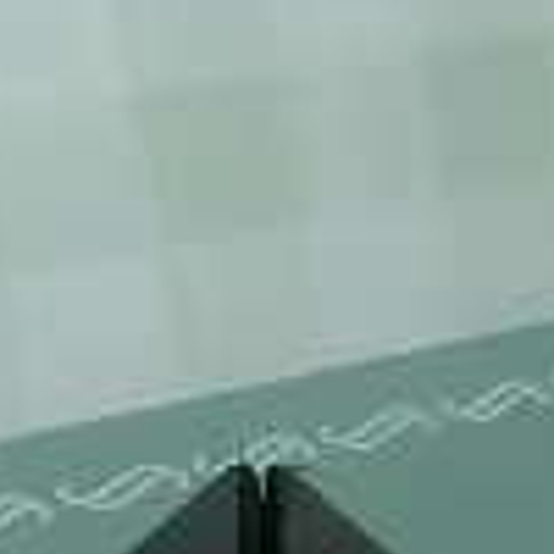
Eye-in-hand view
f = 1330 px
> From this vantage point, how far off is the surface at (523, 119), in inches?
Its depth is about 14.1 in.
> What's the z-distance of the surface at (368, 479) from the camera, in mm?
I'd say 349 mm.
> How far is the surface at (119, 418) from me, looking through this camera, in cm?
Approximately 32.7 cm.
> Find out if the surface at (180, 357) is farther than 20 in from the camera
no
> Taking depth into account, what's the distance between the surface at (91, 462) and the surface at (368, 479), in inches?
It's about 2.9 in.
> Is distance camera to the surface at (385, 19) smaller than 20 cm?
no
